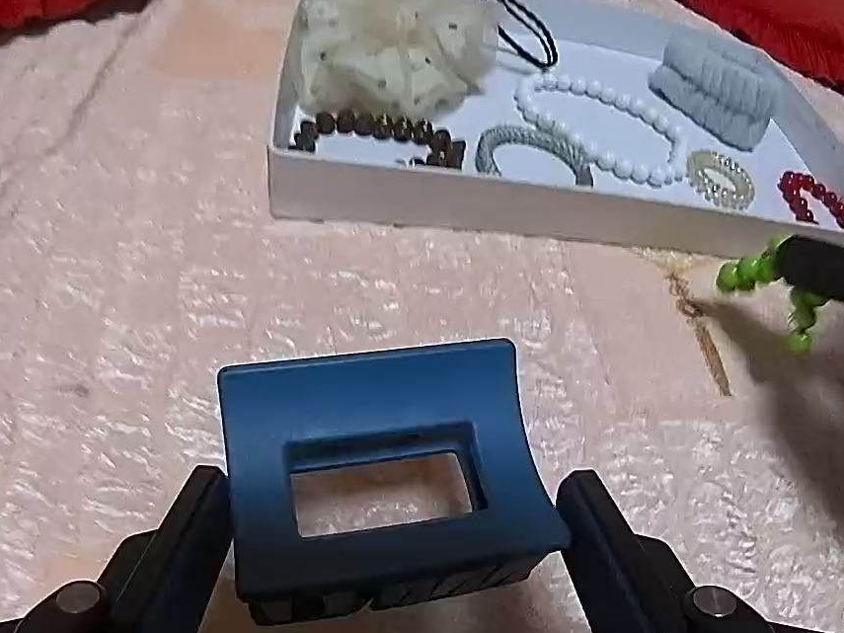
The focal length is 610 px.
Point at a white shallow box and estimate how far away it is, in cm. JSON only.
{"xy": [611, 42], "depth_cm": 37.8}
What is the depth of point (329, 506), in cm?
17.3
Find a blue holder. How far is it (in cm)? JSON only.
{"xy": [441, 399], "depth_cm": 12.5}
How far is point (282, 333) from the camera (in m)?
0.207
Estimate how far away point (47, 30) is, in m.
0.327
